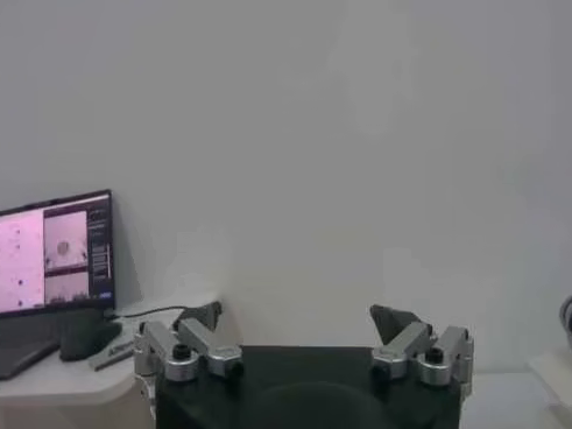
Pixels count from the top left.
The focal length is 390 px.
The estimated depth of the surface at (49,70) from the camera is eighty-six centimetres.
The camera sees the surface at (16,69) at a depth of eighty-eight centimetres.
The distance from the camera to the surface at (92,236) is eighty-two centimetres.
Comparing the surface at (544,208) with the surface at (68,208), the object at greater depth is the surface at (68,208).
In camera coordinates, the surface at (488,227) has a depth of sixty-seven centimetres.
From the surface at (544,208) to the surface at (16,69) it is one hundred fourteen centimetres.
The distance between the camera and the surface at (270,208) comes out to seventy-six centimetres.
